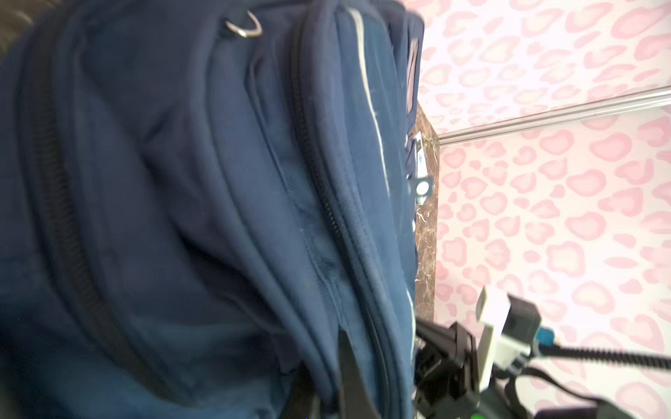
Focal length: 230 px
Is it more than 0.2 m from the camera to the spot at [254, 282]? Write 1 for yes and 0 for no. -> 0
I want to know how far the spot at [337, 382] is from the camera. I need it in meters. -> 0.065 m
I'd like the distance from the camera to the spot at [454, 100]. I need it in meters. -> 0.692 m
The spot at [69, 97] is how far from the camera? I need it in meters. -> 0.078 m
